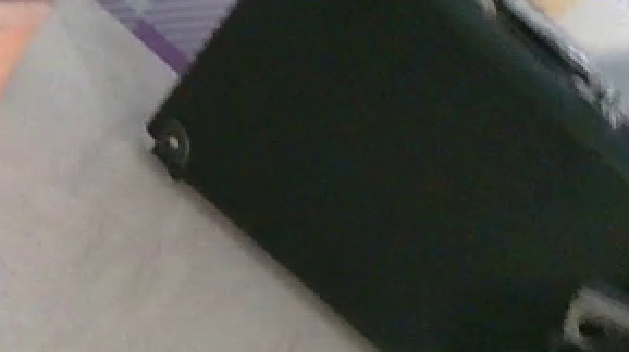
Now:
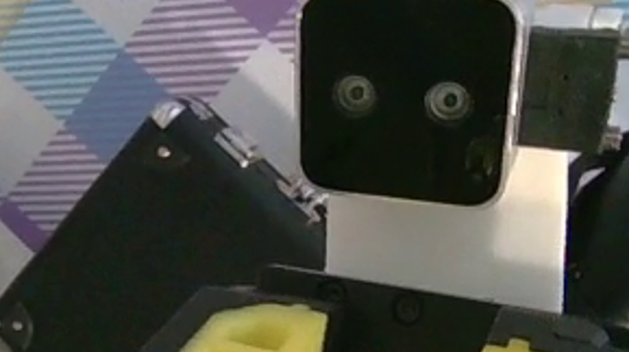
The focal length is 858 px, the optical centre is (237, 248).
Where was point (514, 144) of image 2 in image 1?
moved
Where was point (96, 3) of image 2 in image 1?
out of view
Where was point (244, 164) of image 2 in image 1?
out of view
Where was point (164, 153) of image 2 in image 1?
out of view
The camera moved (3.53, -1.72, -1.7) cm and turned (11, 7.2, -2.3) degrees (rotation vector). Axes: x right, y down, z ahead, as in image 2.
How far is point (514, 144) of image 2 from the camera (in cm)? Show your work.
Same point in image 1: it moved, so can't triangulate
Depth by eye ≈ 16.3 cm
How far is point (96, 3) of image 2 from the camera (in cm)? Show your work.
Same point in image 1: out of view, so can't triangulate
Depth by eye ≈ 72.0 cm
